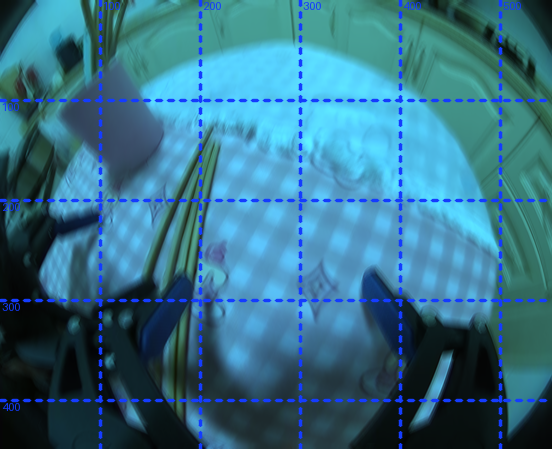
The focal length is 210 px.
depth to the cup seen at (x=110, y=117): 5 inches
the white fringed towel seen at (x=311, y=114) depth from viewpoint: 7 inches
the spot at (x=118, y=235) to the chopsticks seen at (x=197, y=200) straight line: 4 inches
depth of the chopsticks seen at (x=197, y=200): 6 inches
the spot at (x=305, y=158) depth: 6 inches
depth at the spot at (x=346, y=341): 4 inches
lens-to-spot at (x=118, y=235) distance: 6 inches
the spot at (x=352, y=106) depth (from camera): 7 inches
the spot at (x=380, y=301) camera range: 4 inches
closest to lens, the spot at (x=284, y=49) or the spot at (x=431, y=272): the spot at (x=431, y=272)
